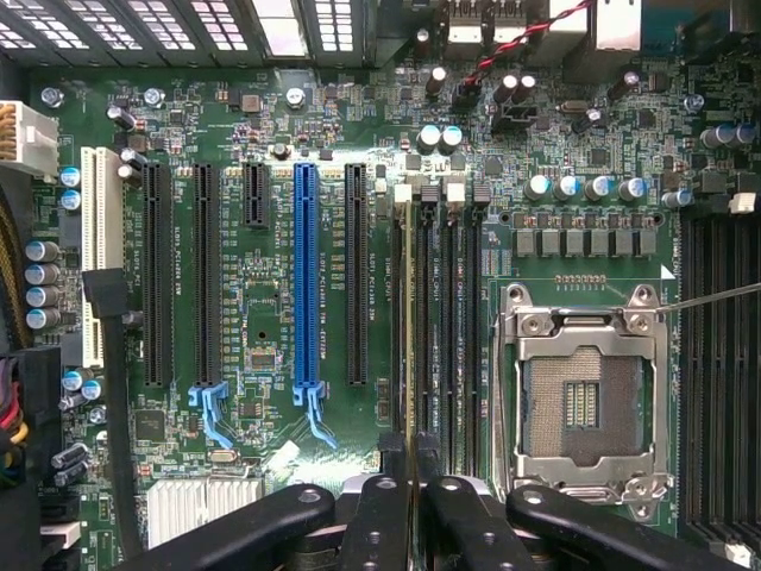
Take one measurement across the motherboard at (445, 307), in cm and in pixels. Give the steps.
Real size ≈ 27.0 cm
Edge pixels: (27, 320), (675, 301)
Size in the image = √((675 - 27)² + (320 - 301)²) = 648 px
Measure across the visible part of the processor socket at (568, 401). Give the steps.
Real size ≈ 6.8 cm
Edge pixels: (513, 401), (667, 402)
Size in the image = √((667 - 513)² + (402 - 401)²) = 154 px
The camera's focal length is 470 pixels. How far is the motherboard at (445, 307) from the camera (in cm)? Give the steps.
Distance = focal length × real size / size in the image = 470 × 27.0 / 648 = 19.6 cm
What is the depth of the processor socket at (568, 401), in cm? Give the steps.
Distance = focal length × real size / size in the image = 470 × 6.8 / 154 = 20.8 cm
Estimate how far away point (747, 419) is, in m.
0.200
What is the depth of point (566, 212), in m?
0.199
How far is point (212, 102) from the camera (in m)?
0.195
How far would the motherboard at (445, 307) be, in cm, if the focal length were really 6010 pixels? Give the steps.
Distance = focal length × real size / size in the image = 6010 × 27.0 / 648 = 250.4 cm
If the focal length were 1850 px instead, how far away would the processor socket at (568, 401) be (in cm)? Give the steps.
Distance = focal length × real size / size in the image = 1850 × 6.8 / 154 = 81.7 cm
